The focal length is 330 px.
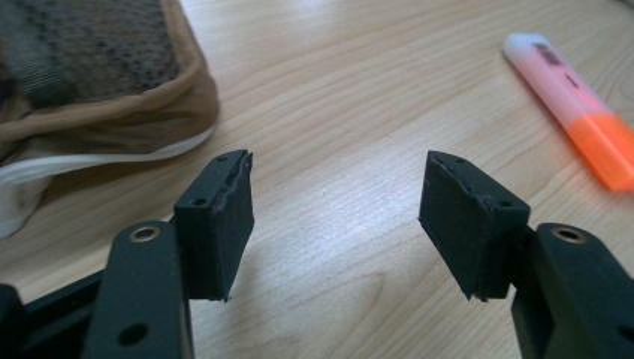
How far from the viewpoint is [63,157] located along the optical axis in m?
0.096

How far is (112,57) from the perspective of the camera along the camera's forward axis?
107 mm

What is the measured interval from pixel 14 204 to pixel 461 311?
163 millimetres

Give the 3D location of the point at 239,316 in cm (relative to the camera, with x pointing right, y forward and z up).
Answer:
(-2.7, 11.1, -4.7)

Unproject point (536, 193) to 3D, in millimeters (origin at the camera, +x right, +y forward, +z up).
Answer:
(105, 154, -7)

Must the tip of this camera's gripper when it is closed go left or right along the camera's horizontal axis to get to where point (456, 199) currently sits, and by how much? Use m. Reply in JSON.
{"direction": "right", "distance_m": 0.033}

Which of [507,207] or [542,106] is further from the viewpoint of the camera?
[542,106]

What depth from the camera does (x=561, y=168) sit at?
165 mm

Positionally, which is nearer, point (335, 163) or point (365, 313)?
point (365, 313)

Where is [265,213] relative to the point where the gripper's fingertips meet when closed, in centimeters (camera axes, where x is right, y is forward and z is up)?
(-2.6, 2.7, -1.8)

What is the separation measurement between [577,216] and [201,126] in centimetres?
17.4

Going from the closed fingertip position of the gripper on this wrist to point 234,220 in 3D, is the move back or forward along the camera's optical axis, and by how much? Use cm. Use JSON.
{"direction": "back", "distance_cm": 2.0}

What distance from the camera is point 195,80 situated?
12.1 centimetres

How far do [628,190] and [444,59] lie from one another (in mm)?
122

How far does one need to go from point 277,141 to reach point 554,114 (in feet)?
0.517

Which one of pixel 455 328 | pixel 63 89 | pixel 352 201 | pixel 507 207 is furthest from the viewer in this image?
pixel 352 201

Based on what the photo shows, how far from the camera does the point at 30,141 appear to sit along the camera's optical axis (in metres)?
0.093

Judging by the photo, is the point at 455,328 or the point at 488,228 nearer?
the point at 488,228

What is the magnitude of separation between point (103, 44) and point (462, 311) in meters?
0.157

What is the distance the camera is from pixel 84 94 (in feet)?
0.323

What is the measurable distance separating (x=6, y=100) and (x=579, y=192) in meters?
0.233

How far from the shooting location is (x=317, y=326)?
0.367ft

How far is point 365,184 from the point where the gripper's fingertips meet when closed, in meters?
0.044

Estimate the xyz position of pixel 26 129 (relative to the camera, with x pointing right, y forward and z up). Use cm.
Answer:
(-8.2, 9.1, 1.4)

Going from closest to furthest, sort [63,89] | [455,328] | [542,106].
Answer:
[63,89] → [455,328] → [542,106]

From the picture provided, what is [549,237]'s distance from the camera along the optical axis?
0.225 ft

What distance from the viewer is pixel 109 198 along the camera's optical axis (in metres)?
0.130
